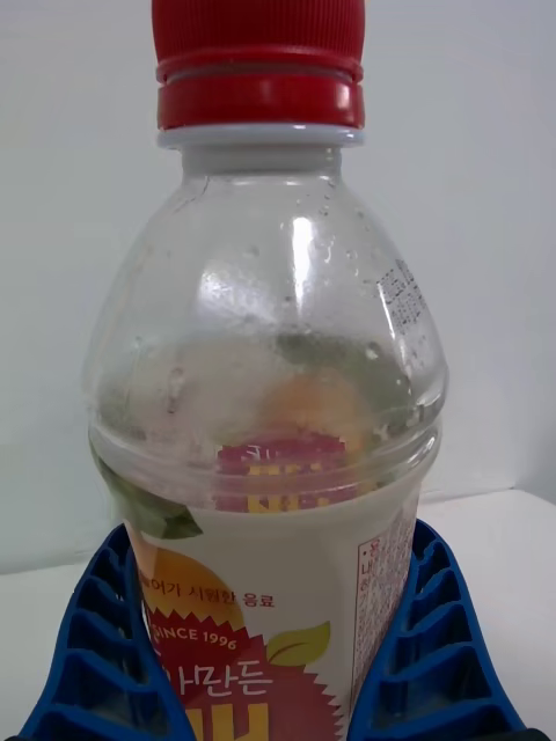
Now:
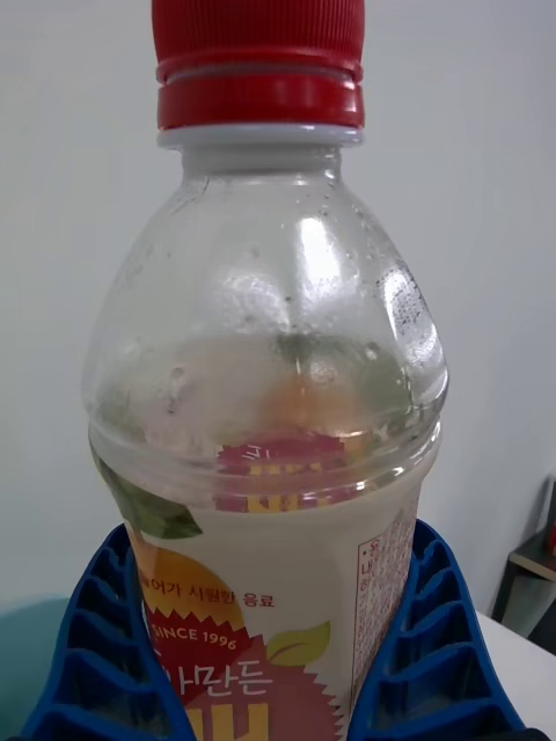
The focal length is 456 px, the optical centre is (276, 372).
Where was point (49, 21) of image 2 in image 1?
out of view
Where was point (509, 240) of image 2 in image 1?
out of view
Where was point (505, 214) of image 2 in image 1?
out of view
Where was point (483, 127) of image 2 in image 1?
out of view
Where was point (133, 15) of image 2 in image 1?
out of view
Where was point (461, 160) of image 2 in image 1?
out of view
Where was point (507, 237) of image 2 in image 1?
out of view
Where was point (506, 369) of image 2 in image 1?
out of view
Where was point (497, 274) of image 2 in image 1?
out of view
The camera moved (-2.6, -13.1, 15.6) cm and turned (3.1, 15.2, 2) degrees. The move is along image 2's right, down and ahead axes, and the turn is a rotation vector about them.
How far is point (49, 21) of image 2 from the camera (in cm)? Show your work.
Same point in image 1: out of view, so can't triangulate
Depth ≈ 24.7 cm
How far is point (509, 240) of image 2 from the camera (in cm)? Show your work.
Same point in image 1: out of view, so can't triangulate
Depth ≈ 74.3 cm
